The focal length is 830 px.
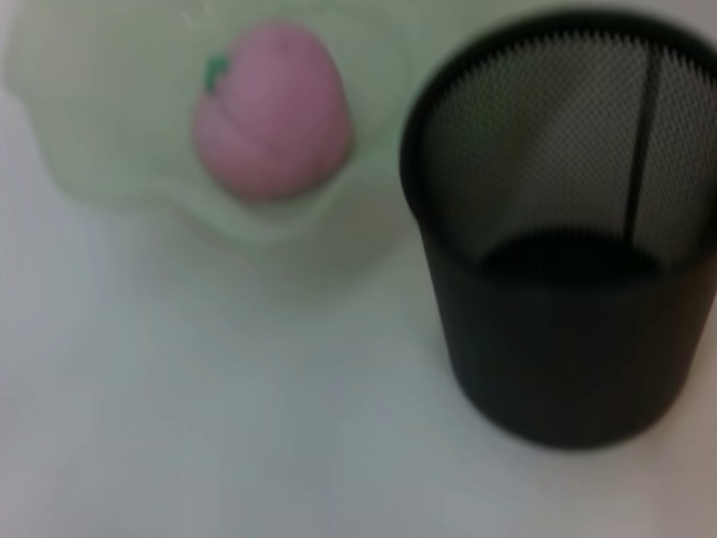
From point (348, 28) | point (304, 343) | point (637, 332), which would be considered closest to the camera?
point (637, 332)

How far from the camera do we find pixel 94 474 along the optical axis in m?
0.299

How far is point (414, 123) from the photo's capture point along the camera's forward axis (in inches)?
8.43

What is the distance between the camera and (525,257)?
301 millimetres

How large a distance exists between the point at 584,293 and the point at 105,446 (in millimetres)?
196

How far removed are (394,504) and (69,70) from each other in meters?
0.218

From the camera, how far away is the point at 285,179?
0.311 m

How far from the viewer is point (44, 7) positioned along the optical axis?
1.153ft

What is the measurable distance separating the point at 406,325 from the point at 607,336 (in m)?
0.110

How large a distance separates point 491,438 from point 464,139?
0.102 metres

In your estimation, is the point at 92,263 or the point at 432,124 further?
the point at 92,263

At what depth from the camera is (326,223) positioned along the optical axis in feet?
1.093

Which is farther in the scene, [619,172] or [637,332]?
[619,172]

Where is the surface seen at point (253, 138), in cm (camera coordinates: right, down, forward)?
(-3.8, -4.8, 30.8)

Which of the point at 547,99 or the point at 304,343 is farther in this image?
the point at 304,343

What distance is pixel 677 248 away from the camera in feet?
0.868

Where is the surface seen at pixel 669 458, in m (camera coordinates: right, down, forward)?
(0.097, 0.059, 0.262)

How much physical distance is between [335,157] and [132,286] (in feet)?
0.321

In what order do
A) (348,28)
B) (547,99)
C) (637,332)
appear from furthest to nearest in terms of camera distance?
1. (348,28)
2. (547,99)
3. (637,332)

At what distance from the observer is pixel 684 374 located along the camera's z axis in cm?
26.0

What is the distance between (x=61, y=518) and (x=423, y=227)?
181 millimetres

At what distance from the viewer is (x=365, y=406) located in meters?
0.291

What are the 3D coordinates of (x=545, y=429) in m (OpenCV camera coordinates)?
(0.058, 0.050, 0.258)
